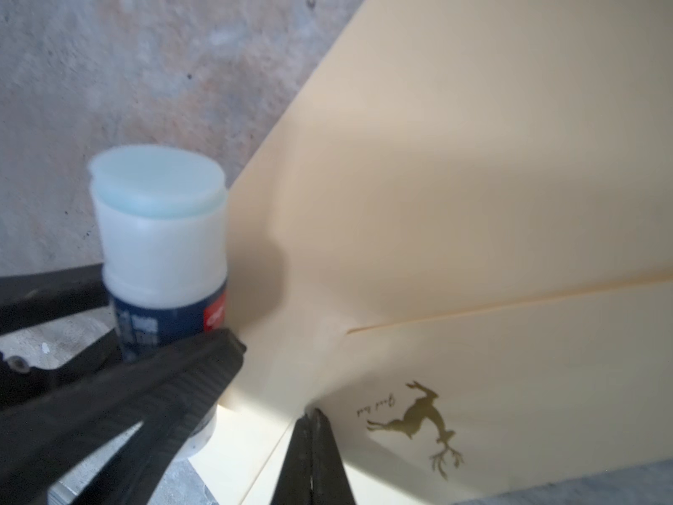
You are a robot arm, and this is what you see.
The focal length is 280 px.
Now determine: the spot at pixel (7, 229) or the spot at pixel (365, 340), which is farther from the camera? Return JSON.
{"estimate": "spot at pixel (7, 229)"}
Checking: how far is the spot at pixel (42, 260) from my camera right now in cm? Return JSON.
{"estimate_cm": 12.7}
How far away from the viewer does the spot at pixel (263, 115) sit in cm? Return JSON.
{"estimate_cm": 7.6}
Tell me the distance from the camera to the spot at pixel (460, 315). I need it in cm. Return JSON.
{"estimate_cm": 7.1}
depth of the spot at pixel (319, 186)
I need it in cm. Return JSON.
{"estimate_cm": 7.6}
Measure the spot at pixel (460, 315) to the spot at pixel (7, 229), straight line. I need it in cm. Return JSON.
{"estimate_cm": 20.9}
